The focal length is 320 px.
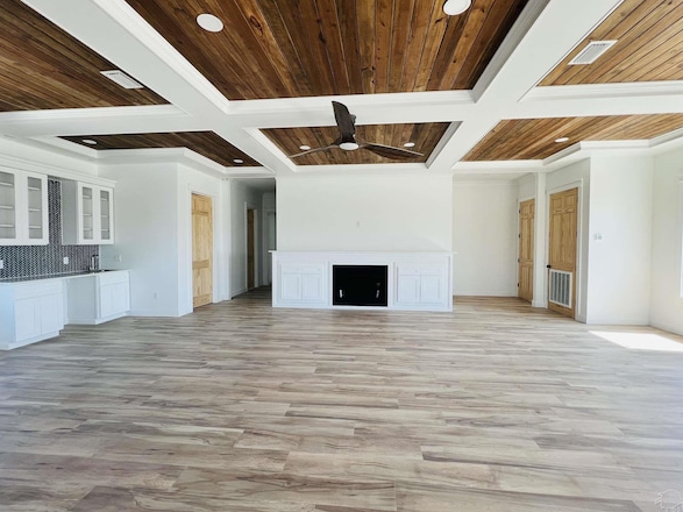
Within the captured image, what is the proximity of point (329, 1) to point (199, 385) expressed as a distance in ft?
10.4

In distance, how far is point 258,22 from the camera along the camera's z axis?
2.11 metres

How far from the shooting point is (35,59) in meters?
2.56

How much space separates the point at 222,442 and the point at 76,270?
16.1ft

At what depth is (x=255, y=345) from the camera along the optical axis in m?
4.17

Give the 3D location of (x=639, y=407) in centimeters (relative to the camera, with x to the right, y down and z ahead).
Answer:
(237, 121, 253)

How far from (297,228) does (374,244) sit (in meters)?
1.64

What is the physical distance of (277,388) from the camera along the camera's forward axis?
9.67 ft

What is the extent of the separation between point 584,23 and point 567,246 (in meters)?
4.71

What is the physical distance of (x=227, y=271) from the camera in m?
7.39

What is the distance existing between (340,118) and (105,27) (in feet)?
5.54

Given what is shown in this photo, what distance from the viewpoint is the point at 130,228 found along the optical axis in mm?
5739

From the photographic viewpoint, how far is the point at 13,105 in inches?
136

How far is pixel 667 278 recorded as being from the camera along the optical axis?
15.2 ft

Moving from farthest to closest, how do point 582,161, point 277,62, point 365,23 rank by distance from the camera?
point 582,161 → point 277,62 → point 365,23

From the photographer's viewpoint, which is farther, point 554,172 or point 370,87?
point 554,172

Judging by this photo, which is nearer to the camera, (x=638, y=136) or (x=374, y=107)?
(x=374, y=107)

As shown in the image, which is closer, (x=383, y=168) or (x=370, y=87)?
(x=370, y=87)

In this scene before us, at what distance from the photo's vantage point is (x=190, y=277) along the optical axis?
6.02m

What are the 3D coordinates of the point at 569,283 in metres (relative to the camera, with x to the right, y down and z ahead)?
(3.99, 0.47, 5.55)

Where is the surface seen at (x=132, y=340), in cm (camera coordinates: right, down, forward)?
(-279, 112, 438)

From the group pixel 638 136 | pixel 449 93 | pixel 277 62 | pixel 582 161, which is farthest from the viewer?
pixel 582 161

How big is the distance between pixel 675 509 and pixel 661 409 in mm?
1255
